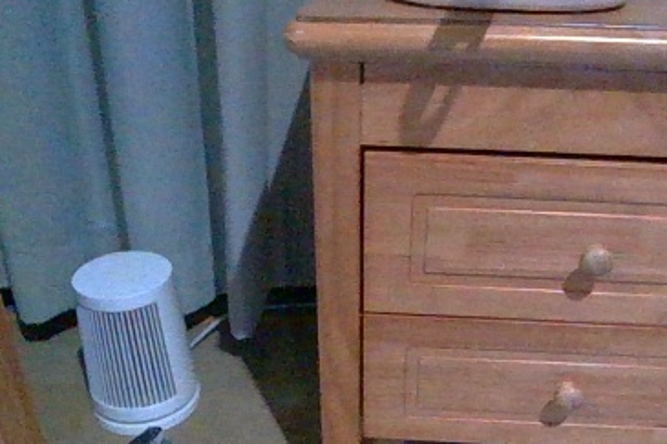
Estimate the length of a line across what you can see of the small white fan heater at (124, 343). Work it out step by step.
Actual span ≈ 11.8 cm
Edges: (84, 353), (186, 330)
Span in the image = √((186 - 84)² + (353 - 330)²) = 105 px
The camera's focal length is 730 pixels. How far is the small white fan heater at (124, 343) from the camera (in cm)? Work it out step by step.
Distance = focal length · actual span / span in the image = 730 · 11.8 / 105 = 82.0 cm
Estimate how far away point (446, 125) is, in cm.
54.7
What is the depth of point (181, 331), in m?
0.888
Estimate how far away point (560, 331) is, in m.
0.644
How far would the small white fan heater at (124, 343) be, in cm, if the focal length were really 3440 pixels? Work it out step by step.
Distance = focal length · actual span / span in the image = 3440 · 11.8 / 105 = 386.6 cm
